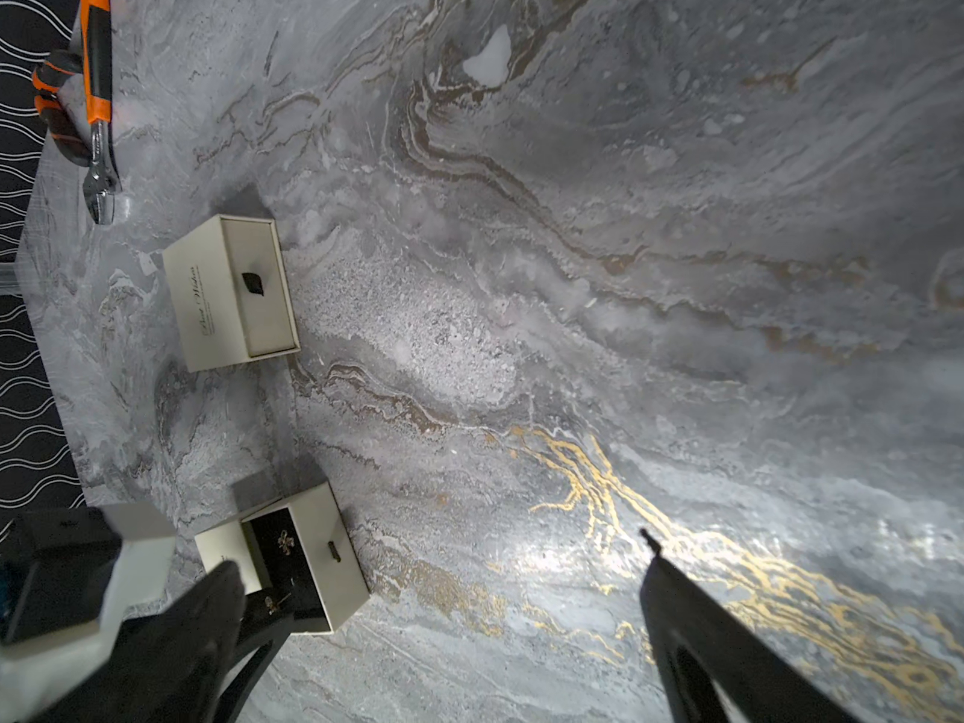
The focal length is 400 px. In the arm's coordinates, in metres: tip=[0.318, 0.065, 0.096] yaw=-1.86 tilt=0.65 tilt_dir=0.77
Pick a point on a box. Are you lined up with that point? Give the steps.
Box: at (222, 264)
Spot straight below the gripper: (569, 452)
Offset right in the image ~ -0.191 m
Offset up in the image ~ 0.074 m
Image right, in the arm's axes = (cos(yaw), sin(yaw)) = (cos(-1.86), sin(-1.86)) = (-0.285, -0.958)
Image up, in the arm's axes = (-sin(yaw), cos(yaw)) = (0.958, -0.285)
Move = offset right * image right + offset up * image up = -0.191 * (-0.285, -0.958) + 0.074 * (0.958, -0.285) = (0.125, 0.162) m
New position = tip + move = (0.318, 0.065) + (0.125, 0.162) = (0.443, 0.227) m
Distance to move = sqrt(0.125**2 + 0.162**2) = 0.205 m
Lined up (within 0.02 m)? 0.205 >= 0.02, so no
